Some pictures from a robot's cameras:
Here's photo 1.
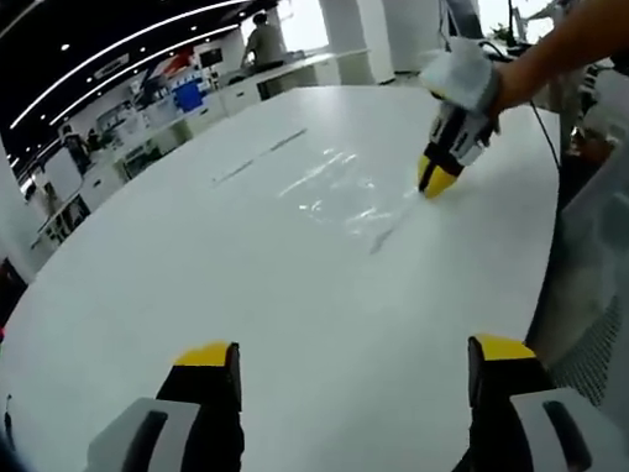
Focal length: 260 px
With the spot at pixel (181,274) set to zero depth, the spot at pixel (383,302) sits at -4 in.
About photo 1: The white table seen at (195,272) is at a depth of 14 in.
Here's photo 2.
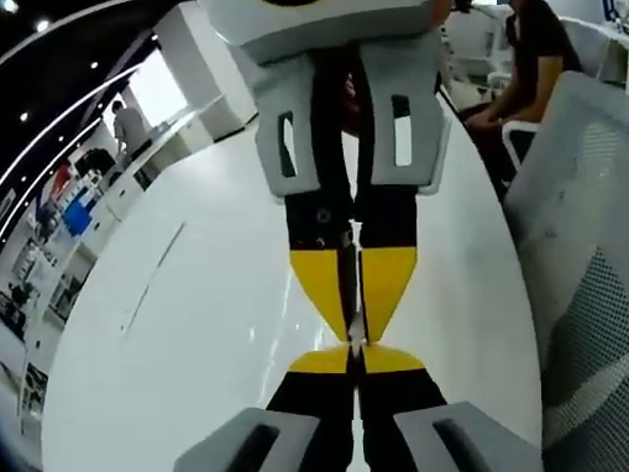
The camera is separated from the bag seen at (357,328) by 5 in.
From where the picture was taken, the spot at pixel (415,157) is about 3 in away.
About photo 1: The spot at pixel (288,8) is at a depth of 157 in.
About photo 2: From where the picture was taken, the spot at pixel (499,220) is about 9 in away.
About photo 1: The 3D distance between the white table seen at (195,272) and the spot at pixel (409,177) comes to 14 in.
